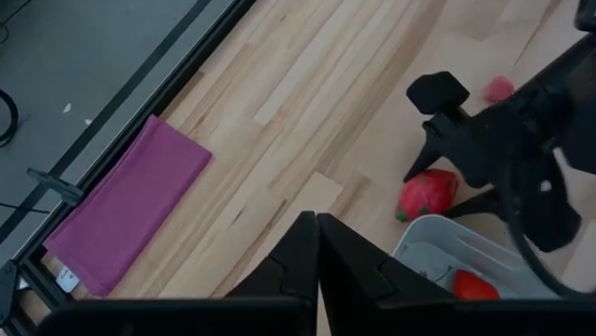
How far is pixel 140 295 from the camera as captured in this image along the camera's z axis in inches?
16.34

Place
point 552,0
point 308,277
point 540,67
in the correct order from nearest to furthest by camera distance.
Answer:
point 308,277
point 540,67
point 552,0

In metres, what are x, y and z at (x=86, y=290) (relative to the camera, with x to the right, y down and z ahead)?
(-0.269, 0.155, 0.426)

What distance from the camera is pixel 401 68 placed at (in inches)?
18.69

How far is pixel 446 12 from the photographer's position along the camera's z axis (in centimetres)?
49.6

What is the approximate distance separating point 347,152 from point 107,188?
32.7 centimetres

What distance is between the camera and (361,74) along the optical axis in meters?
0.481

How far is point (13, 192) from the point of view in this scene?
1575 mm

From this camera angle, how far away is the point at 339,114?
1.524 feet

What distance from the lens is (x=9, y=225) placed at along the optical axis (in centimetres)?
151.5

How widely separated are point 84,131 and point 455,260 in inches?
69.61

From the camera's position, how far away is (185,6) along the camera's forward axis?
1.842 m

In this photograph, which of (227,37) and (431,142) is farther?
(227,37)

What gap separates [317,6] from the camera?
21.20 inches

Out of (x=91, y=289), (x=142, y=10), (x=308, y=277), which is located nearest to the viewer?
(x=308, y=277)

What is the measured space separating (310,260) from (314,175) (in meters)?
0.365

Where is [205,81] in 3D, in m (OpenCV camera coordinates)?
(-0.140, -0.131, 0.521)

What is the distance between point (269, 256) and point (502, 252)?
0.298 metres

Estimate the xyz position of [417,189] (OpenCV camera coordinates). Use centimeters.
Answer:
(12.6, 2.3, 37.1)

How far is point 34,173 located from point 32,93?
174.2 cm

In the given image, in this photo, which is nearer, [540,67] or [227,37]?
[540,67]

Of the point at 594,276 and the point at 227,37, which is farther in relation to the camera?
the point at 227,37

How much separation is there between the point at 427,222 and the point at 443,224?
1.4 centimetres
